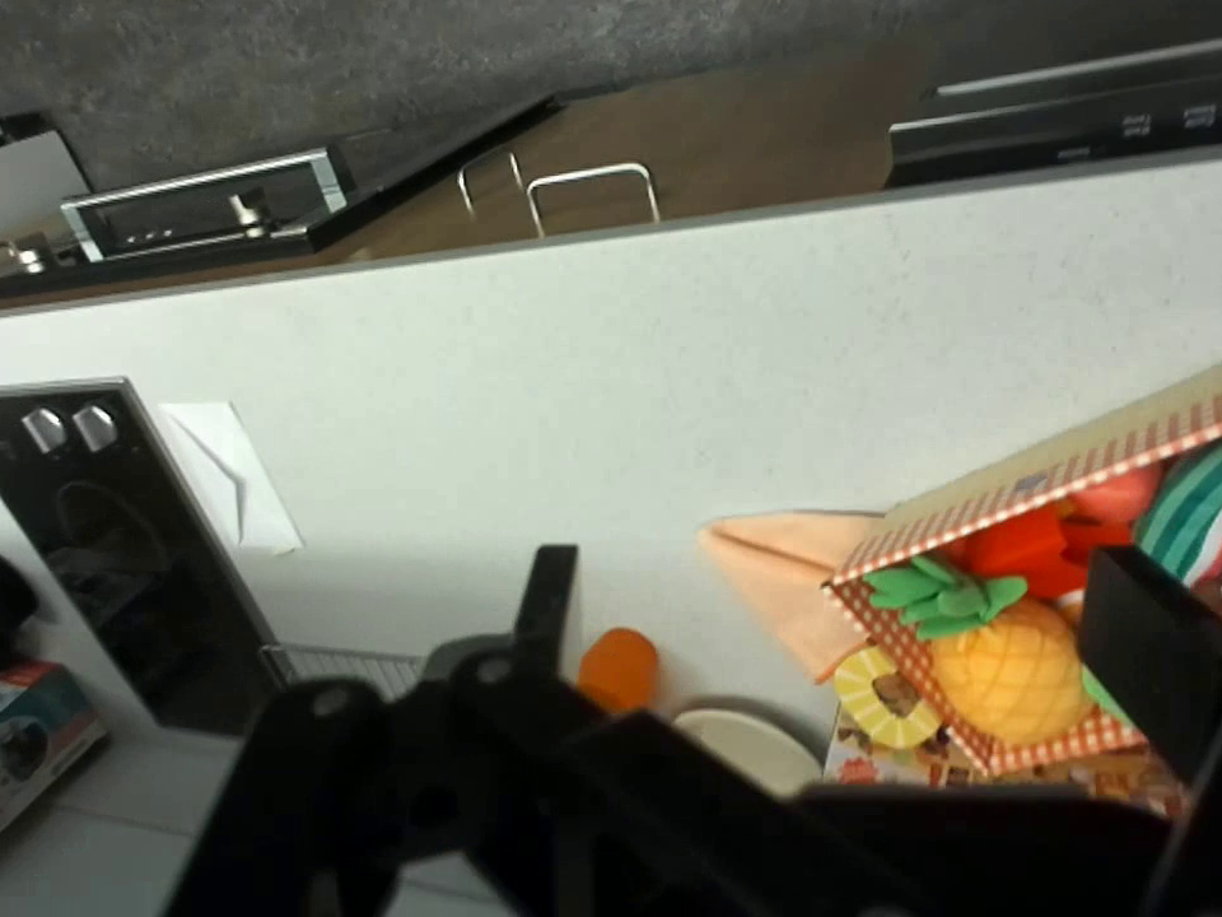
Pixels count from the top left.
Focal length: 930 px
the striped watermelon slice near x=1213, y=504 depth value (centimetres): 49.0
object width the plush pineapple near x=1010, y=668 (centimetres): 7.7
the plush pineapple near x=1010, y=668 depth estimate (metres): 0.552
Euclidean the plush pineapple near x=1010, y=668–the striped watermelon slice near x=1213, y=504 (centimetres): 14.3
